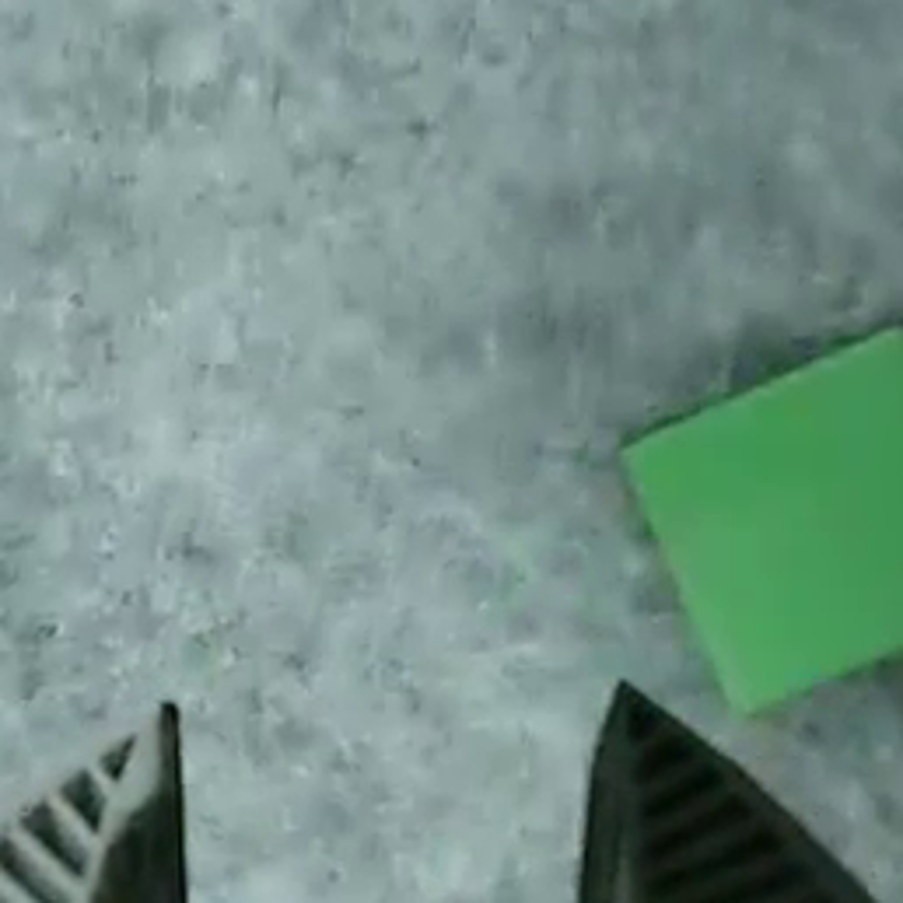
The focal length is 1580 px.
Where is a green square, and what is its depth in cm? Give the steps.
Location: (810, 512)
Endpoints: (764, 390), (876, 658)
Size in the image = √((876 - 764)² + (658 - 390)²) = 290 px
Physical size ≈ 3.4 cm
Distance from the camera = focal length · physical size / size in the image = 1580 · 3.4 / 290 = 18.5 cm
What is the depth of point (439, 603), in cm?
19.8
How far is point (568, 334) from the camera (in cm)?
19.5
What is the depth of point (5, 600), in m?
0.20
